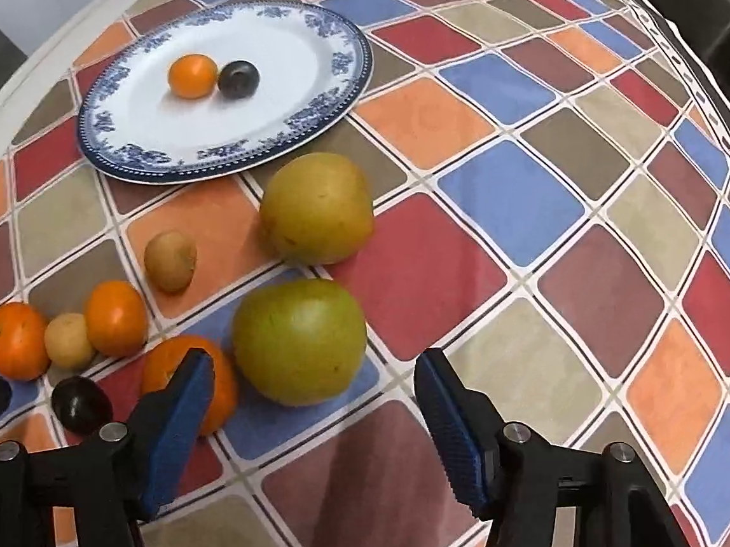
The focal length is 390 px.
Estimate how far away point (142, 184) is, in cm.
22.0
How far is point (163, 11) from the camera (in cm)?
34.9
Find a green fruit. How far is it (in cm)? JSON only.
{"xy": [296, 335], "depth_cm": 12.4}
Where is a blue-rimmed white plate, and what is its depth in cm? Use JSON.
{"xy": [140, 134], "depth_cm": 23.5}
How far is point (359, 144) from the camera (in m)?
0.220
